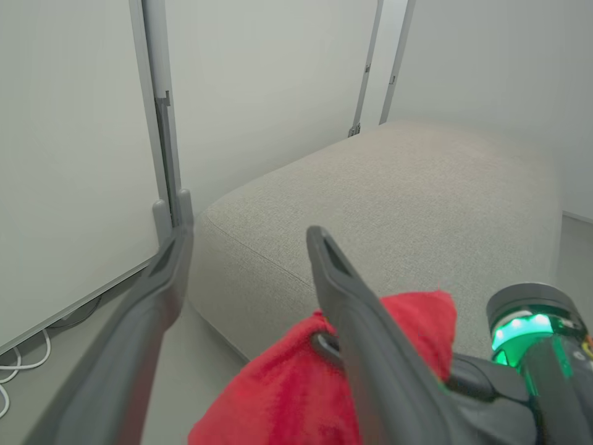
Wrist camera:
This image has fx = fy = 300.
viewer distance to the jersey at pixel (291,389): 128 mm
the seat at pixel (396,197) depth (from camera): 581 mm
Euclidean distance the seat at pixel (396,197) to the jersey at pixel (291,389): 504 mm
